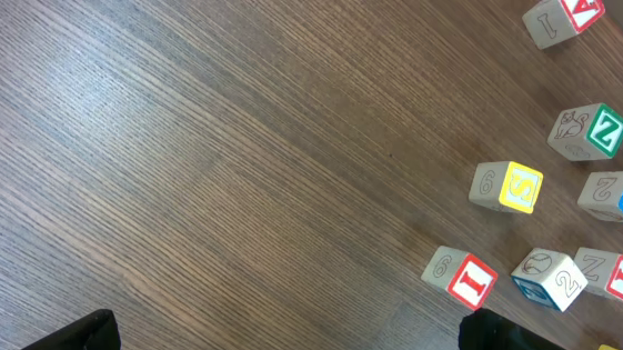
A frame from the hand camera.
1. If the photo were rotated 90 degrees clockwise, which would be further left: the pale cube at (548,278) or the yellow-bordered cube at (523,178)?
the pale cube
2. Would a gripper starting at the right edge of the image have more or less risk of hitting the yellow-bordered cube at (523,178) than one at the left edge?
more
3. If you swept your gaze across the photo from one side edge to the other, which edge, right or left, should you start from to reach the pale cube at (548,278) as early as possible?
right
